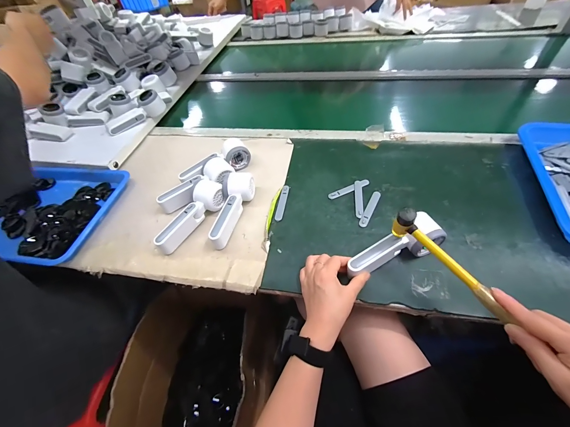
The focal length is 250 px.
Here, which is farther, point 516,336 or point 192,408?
point 192,408

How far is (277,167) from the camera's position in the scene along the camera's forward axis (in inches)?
23.75

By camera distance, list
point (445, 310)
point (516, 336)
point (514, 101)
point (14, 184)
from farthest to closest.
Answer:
1. point (514, 101)
2. point (14, 184)
3. point (445, 310)
4. point (516, 336)

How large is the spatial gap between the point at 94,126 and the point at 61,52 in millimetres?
342

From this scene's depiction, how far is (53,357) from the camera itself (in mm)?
529

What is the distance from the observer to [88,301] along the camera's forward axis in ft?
1.935

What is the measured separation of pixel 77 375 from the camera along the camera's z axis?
0.576m

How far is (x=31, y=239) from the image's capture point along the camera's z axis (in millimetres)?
476

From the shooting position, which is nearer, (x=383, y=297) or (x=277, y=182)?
(x=383, y=297)

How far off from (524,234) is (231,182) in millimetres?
535

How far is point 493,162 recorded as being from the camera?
21.73 inches

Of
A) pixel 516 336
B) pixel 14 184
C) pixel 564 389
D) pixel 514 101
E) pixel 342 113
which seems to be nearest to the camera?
pixel 564 389

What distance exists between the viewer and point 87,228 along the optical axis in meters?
0.518

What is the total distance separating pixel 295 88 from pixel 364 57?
0.457 m

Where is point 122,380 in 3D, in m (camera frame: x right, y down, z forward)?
(-0.401, 0.413, 0.628)

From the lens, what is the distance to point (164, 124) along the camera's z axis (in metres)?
0.788

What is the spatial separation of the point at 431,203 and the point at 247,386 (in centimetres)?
57.2

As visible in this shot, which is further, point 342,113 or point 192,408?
point 342,113

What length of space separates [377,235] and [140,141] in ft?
2.170

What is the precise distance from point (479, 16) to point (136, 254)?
166.3 cm

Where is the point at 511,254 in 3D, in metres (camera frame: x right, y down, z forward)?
(0.372, 0.068, 0.417)

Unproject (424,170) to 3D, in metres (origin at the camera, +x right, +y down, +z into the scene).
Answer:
(0.307, -0.096, 0.560)

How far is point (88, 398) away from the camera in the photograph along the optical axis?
0.591 m
